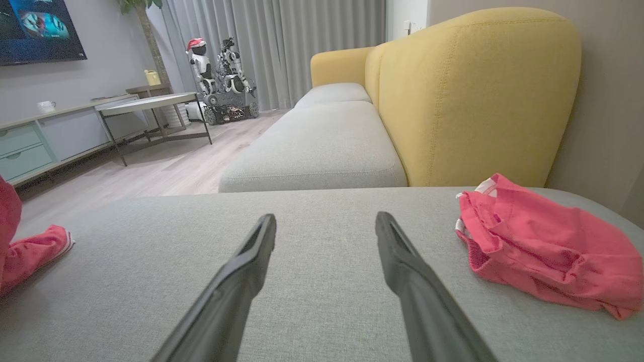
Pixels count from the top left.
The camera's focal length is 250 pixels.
Pixel (110, 167) is how far from the camera in metres? Answer in a sentence.
In this image, the depth of pixel (110, 167) is roughly 2.08 m.
Is pixel (597, 238) further away from the camera than pixel (132, 12)?
no
Judging by depth only, is pixel (410, 292) nearer to the viewer than pixel (258, 126)?
yes
depth of pixel (300, 327)
(in metres) Answer in a sentence.
In camera coordinates, pixel (300, 327) has a depth of 0.25 m.
